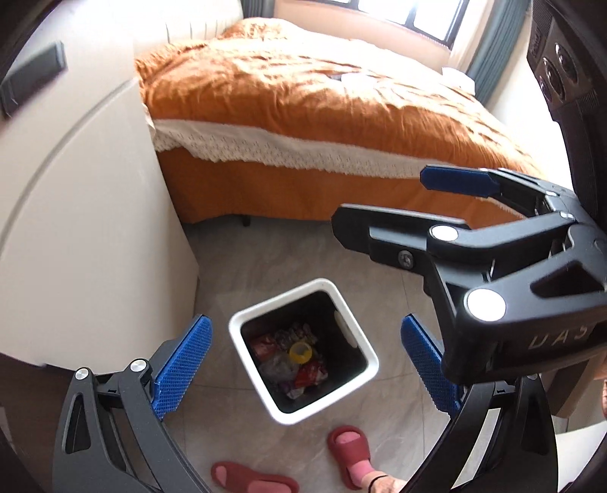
estimated depth of the surface at <436, 237>: 0.053 m
camera-nearest of the surface at <343, 123> and the surface at <402, 377>: the surface at <343, 123>
deeper object, the surface at <467, 166> vs the surface at <252, 289>: the surface at <252, 289>
the surface at <302, 165> observed depth: 0.513 m
estimated depth of the surface at <395, 416>: 0.557 m
